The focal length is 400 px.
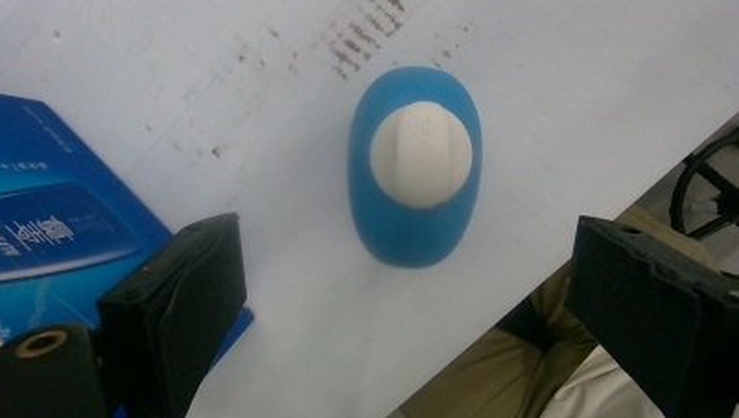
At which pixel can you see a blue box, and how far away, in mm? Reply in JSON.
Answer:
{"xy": [37, 225], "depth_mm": 223}

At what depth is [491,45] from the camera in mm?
302

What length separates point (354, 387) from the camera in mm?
340

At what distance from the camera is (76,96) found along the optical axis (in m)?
0.318

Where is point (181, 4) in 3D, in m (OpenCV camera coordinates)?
(-0.146, -0.159, 0.306)

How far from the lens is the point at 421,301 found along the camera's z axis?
1.080 feet

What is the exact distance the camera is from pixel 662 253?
3.05 inches

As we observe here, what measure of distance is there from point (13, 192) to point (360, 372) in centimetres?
27.1

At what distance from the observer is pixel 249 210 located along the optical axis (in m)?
0.324

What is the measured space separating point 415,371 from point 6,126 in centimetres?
34.7

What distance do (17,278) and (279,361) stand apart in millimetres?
201

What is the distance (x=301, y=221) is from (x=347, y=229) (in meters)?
0.038

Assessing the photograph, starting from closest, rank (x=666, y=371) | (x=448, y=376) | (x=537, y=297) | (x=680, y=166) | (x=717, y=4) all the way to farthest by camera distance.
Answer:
(x=666, y=371), (x=717, y=4), (x=448, y=376), (x=537, y=297), (x=680, y=166)

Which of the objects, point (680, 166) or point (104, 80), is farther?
point (680, 166)

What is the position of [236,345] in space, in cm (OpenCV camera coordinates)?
(-11.3, 11.6, 33.9)

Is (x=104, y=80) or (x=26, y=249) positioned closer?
(x=26, y=249)

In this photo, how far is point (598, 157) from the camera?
0.310m

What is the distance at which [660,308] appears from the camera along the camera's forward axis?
71 millimetres
